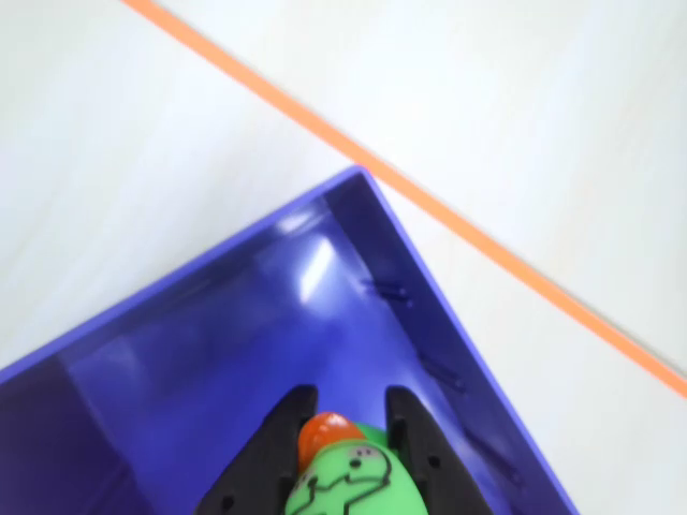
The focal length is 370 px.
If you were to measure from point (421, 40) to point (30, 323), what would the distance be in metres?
0.257

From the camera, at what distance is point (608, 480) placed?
0.193 meters

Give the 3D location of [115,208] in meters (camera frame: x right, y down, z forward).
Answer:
(-0.094, -0.035, 0.177)

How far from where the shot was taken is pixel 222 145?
195 millimetres

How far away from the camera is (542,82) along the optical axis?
23.9cm

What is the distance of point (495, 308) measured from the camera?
20.5 cm

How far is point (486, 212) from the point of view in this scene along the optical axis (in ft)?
0.697

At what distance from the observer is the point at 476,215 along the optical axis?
0.211 m

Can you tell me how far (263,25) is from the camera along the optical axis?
20.8 cm

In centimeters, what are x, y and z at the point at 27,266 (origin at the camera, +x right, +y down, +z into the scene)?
(-12.4, -0.7, 16.2)

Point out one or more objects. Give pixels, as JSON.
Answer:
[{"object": "green duck", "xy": [350, 483]}]

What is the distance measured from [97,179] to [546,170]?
0.251m

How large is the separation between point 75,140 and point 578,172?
0.284 metres

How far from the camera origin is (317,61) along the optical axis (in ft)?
0.697
